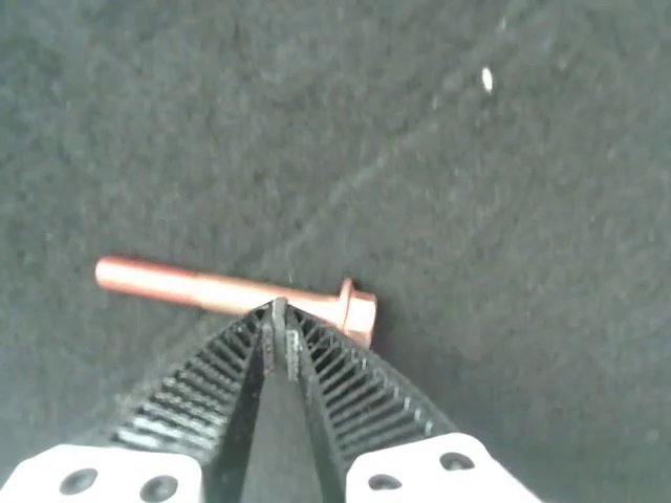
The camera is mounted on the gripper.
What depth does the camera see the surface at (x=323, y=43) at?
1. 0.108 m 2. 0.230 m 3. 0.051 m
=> 1.
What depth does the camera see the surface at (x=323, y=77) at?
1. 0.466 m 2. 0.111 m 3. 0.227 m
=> 2.
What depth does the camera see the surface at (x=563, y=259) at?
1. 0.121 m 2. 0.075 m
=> 1.
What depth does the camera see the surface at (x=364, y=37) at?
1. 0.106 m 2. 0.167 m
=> 1.
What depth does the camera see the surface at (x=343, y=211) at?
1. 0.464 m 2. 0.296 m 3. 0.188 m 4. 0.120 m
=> 4.
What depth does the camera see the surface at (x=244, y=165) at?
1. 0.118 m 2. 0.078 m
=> 1.
